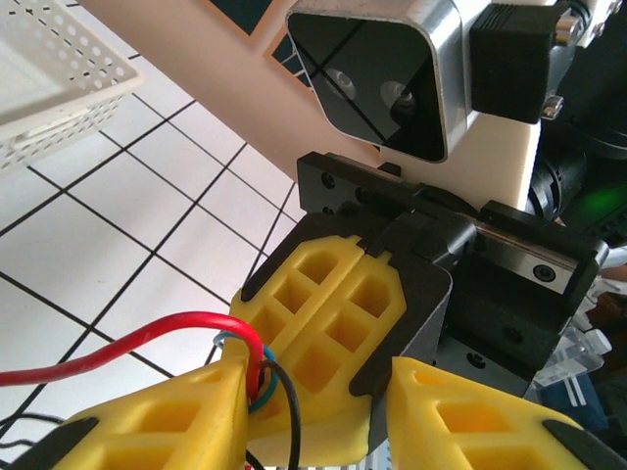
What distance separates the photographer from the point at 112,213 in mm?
384

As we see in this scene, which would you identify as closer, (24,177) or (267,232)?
(24,177)

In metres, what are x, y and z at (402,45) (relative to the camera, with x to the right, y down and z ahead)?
(0.018, -0.039, 0.078)

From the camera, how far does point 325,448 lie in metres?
0.10

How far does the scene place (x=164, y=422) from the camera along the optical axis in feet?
0.24

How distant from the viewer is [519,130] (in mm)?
95

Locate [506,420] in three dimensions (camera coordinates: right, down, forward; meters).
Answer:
(0.034, 0.032, 0.067)

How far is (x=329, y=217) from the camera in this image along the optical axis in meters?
0.13

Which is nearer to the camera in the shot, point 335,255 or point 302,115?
point 335,255

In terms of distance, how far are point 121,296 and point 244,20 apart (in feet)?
1.49

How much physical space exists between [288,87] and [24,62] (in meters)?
0.35

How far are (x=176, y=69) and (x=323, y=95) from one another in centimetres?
60.6

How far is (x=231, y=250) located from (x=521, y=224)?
0.38m

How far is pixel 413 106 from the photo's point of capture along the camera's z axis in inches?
3.52

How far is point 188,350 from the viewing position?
13.92 inches

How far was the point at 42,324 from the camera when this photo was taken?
0.29 metres

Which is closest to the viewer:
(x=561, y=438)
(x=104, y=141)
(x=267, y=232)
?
(x=561, y=438)

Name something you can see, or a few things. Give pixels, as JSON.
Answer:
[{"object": "cables", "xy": [255, 358]}]
